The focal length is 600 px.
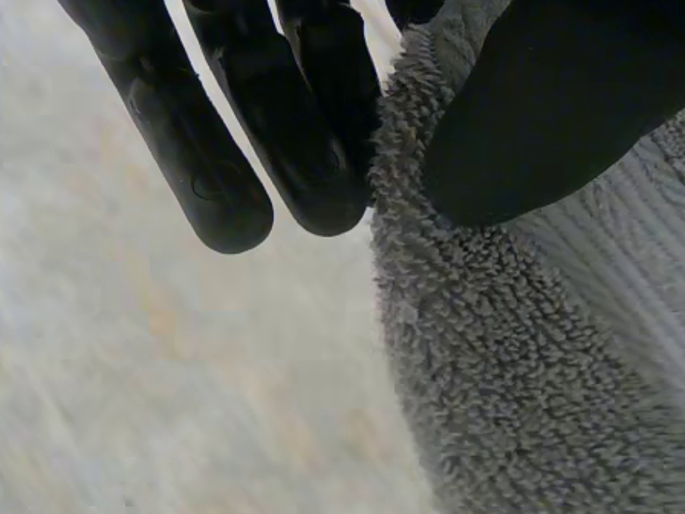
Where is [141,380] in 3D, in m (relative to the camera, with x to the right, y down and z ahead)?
(-0.177, 0.109, 0.551)

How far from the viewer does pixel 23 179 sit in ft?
1.965

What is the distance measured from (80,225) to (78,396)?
158 millimetres

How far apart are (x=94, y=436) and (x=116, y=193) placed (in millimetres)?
222

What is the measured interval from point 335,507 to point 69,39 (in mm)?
528

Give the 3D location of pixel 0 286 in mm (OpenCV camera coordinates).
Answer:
(-311, 27, 576)

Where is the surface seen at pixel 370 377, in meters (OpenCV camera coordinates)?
(0.026, 0.108, 0.543)

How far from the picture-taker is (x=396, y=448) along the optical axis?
529 mm

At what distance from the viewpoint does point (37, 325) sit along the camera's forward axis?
56.6cm

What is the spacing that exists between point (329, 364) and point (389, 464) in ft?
0.331

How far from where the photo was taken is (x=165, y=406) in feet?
1.789

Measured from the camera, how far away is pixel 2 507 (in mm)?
532

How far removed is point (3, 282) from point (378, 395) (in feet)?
1.175

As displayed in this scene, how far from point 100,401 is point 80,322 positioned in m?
0.074

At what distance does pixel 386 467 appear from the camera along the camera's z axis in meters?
0.526

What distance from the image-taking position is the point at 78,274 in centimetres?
57.6

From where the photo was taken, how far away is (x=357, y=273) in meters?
0.566

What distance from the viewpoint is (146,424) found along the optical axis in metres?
0.542
